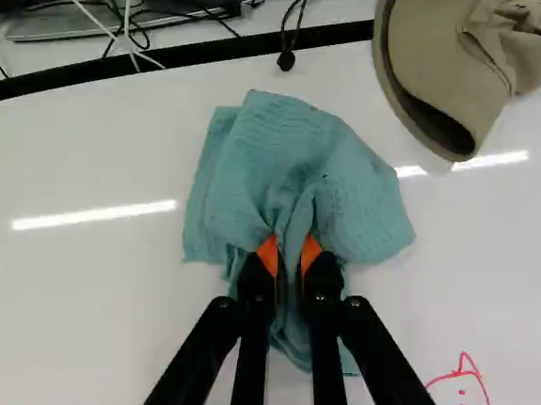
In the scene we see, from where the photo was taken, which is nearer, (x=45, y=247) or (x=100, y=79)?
(x=45, y=247)

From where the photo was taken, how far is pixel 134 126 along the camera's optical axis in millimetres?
259

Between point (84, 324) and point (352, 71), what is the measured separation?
37.6 cm

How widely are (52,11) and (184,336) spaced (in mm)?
436

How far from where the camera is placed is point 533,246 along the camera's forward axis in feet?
0.631

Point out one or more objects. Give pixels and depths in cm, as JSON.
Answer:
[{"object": "tan cap", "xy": [466, 54], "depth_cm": 22.8}, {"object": "red line drawing", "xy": [460, 397], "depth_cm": 16.4}, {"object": "green towel", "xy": [301, 171], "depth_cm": 16.9}]

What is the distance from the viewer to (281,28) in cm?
27.9

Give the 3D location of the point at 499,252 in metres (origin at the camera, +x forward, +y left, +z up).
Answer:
(0.194, -0.218, -0.048)

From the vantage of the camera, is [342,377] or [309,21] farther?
[309,21]

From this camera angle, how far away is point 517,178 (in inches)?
8.37

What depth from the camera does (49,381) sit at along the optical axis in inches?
7.56

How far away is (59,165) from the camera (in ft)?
0.826

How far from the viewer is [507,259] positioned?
191 millimetres

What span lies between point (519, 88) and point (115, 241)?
46.0cm

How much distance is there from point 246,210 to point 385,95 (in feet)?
0.706

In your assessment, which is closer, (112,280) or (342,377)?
(342,377)

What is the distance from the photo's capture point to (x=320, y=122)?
171 millimetres

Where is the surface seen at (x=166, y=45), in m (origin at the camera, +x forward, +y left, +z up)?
(0.283, 0.126, 0.190)
